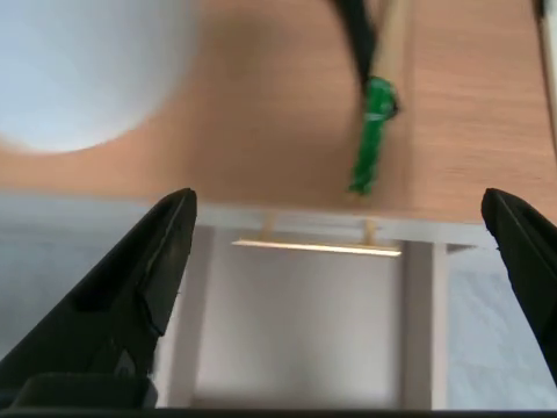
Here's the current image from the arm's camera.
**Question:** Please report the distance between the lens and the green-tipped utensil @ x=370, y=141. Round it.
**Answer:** 21cm

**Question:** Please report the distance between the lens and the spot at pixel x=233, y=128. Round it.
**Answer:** 22cm

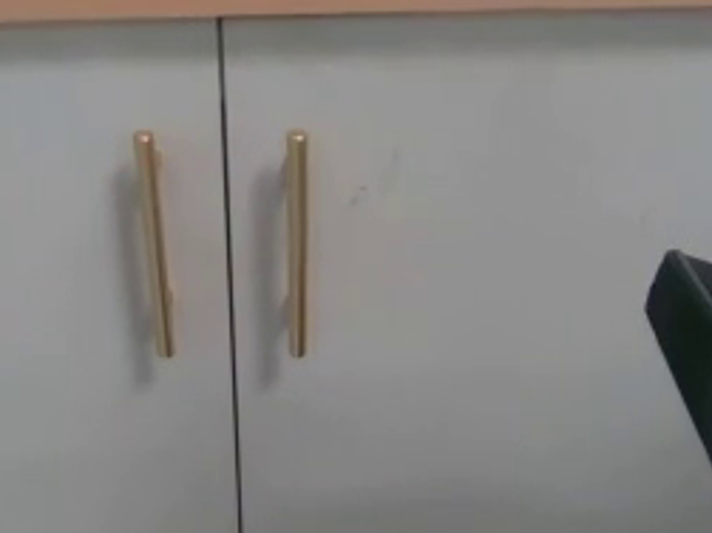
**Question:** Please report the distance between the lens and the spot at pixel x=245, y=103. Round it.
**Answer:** 49cm

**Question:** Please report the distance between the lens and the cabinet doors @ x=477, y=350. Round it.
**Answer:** 60cm

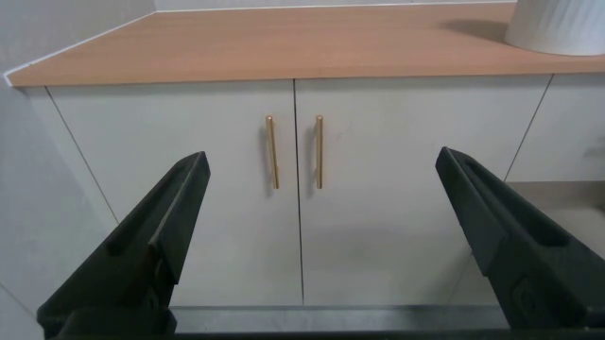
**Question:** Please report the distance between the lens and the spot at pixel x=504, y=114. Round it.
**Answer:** 50cm

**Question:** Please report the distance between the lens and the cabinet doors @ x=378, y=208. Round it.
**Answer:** 63cm

